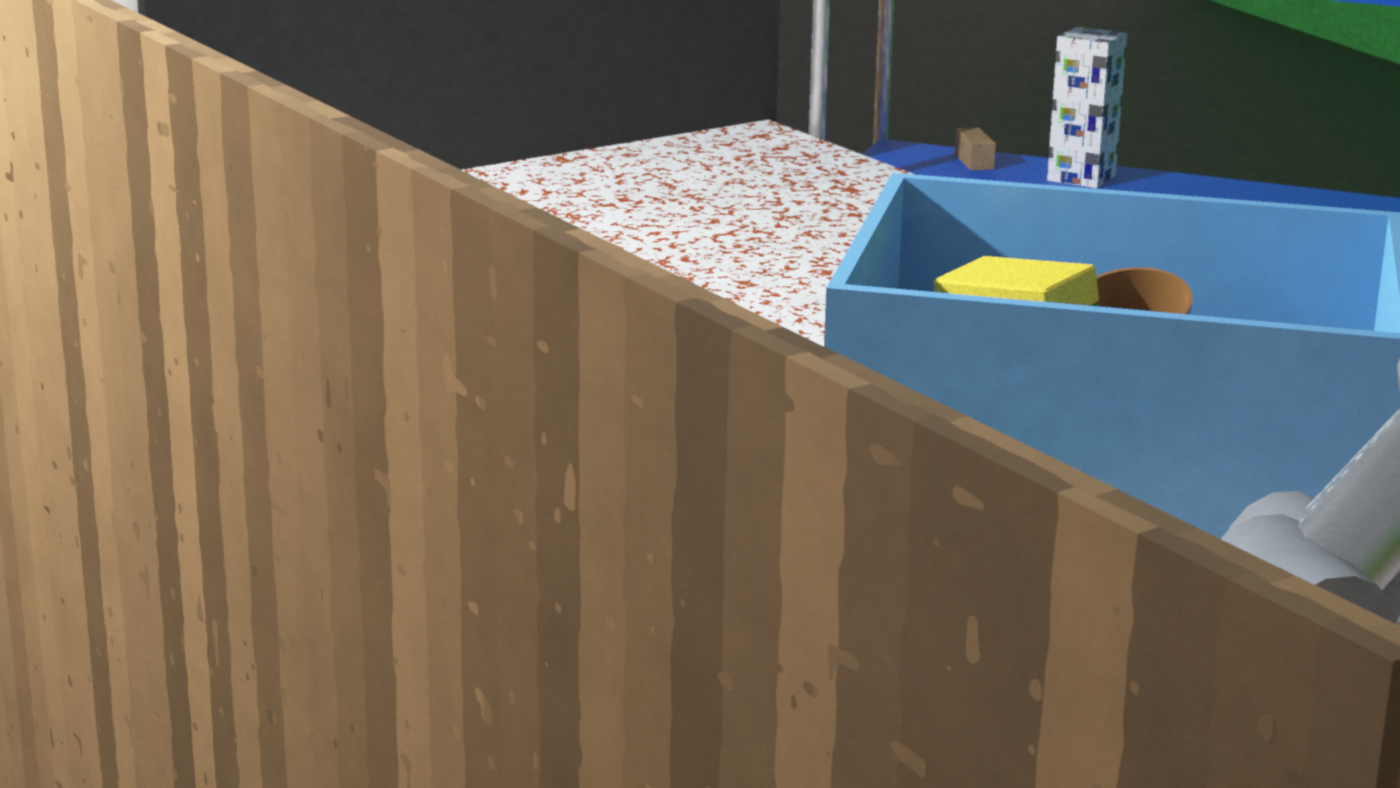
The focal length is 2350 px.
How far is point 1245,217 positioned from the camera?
184.3 centimetres

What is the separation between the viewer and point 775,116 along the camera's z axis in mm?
2925

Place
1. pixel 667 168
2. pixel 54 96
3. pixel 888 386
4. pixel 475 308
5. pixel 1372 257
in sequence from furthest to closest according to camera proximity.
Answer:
1. pixel 667 168
2. pixel 1372 257
3. pixel 54 96
4. pixel 475 308
5. pixel 888 386

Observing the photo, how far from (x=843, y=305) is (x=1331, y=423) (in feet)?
1.115

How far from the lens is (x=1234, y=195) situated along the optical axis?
293.2 centimetres

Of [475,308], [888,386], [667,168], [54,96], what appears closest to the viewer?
[888,386]

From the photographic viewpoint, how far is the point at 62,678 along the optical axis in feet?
6.035

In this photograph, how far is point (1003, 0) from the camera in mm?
6948

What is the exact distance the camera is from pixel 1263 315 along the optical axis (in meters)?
1.867

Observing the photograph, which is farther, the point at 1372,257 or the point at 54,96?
the point at 1372,257

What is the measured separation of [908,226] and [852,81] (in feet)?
13.583

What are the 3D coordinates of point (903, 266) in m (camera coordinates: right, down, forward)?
(0.166, -0.104, 1.922)

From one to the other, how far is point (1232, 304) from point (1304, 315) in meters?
0.056

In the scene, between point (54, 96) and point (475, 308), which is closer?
point (475, 308)

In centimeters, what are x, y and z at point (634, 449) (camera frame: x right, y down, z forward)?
(-2.9, 2.4, 103.3)

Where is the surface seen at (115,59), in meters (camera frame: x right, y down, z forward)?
(-0.367, -0.210, 1.475)

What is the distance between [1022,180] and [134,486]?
1.623m

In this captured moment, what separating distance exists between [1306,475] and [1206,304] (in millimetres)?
300

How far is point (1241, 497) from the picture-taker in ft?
5.314

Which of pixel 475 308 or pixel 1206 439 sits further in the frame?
pixel 1206 439

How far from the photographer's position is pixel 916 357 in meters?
1.638

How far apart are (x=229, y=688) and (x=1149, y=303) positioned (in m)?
0.751

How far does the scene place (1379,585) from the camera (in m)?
1.214
